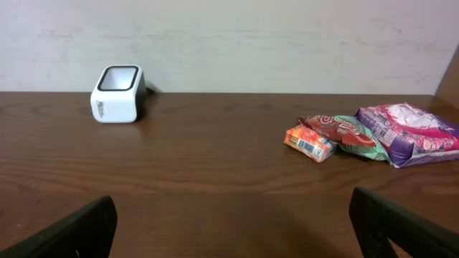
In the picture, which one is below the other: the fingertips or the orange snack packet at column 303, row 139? the fingertips
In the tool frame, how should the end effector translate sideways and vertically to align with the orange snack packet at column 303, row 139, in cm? right: 12.5 cm, then down: 10.7 cm
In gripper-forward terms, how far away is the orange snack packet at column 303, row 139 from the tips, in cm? about 27.4 cm
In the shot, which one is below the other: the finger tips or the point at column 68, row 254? the point at column 68, row 254
